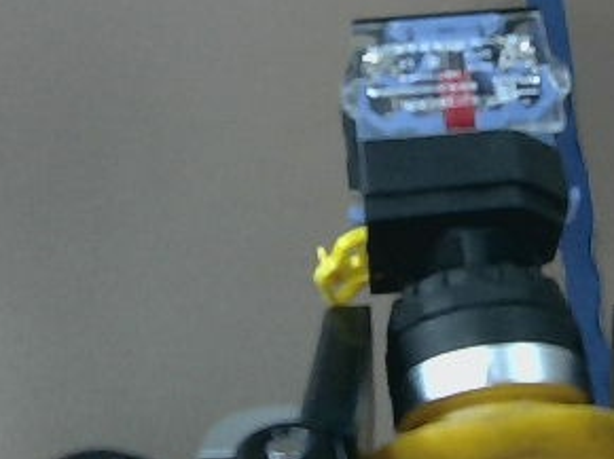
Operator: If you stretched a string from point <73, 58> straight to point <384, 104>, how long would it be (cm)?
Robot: About 13.2 centimetres.
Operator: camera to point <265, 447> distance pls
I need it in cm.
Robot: 11.5 centimetres, roughly.
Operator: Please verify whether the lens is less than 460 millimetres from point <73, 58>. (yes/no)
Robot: yes
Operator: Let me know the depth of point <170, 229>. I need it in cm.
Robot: Looks like 25.9 centimetres.
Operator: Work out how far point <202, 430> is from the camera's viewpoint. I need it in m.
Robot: Around 0.256 metres.
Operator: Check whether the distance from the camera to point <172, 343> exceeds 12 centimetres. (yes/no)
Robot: yes
